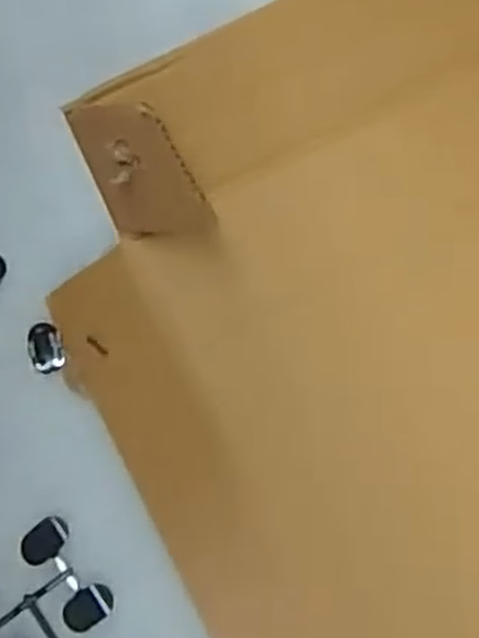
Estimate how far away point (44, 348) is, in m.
0.339
